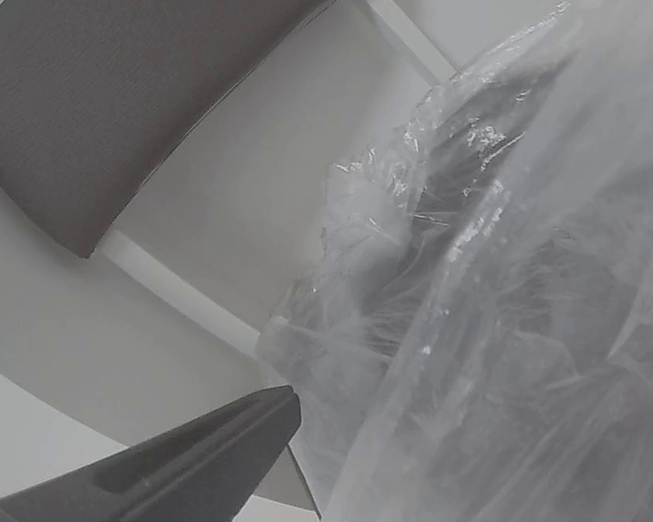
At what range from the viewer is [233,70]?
1.070 ft

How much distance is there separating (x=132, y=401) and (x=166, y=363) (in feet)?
0.189

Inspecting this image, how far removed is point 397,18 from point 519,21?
0.190 m

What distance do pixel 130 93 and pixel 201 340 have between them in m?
0.224

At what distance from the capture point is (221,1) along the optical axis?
304 mm

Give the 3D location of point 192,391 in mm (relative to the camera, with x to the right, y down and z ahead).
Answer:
(-113, 106, 341)

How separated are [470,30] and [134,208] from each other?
44.1 centimetres

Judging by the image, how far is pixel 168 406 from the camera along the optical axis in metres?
0.312

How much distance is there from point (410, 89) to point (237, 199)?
236mm

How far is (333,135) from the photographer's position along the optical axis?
0.454m

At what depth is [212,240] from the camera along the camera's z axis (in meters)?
0.489

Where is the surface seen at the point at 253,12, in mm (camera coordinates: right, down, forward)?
(-74, -203, 313)

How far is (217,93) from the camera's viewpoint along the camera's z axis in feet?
1.085

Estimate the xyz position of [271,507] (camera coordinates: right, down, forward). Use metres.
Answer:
(-0.054, 0.191, 0.308)

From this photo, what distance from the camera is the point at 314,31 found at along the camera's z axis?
0.399 m

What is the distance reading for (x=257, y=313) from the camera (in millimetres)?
542

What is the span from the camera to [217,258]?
49.9cm
